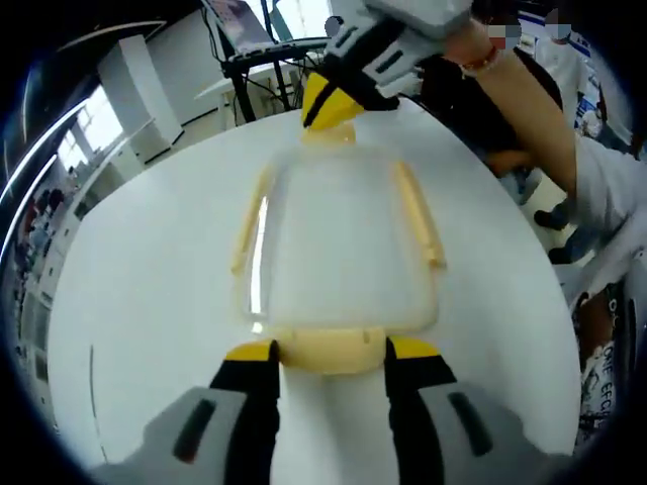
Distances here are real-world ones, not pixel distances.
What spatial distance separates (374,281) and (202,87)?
4.752 meters

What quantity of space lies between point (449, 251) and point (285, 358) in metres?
0.139

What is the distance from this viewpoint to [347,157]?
0.773ft

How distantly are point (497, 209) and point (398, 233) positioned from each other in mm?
117

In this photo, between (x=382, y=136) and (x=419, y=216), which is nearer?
(x=419, y=216)

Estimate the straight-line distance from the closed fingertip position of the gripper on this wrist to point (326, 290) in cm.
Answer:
2.7

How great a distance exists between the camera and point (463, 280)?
0.132 metres

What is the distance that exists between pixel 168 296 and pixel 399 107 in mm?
443

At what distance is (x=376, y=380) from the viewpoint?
106mm

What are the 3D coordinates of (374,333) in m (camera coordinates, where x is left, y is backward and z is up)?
(-0.025, -0.104, -0.049)

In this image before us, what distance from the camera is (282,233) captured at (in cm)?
18.2

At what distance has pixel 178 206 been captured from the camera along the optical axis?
241 millimetres

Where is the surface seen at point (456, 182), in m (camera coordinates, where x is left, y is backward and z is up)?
(-0.136, -0.190, 0.063)

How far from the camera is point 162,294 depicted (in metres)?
0.162

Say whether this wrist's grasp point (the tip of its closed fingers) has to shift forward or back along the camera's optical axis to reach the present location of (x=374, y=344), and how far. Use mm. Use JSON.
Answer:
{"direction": "back", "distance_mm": 23}

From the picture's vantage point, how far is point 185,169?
12.06 inches

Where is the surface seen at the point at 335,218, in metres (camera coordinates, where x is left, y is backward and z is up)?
(-0.006, -0.183, 0.019)

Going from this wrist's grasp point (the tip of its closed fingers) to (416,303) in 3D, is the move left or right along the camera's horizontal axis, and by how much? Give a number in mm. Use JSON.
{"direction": "right", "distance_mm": 62}

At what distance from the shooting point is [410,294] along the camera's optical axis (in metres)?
0.135

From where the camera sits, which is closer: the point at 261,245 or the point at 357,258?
the point at 357,258

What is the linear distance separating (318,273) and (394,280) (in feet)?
0.180

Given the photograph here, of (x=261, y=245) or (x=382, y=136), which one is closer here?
(x=261, y=245)

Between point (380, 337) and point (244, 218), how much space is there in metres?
0.166

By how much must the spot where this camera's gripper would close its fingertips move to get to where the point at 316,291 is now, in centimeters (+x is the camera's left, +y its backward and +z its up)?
(0.5, -2.2, 1.5)

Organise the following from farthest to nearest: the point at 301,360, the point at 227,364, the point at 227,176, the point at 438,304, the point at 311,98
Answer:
the point at 227,176 > the point at 311,98 > the point at 438,304 > the point at 301,360 > the point at 227,364

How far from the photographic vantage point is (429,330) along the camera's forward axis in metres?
0.118

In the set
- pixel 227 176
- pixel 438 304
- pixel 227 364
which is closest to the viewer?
pixel 227 364
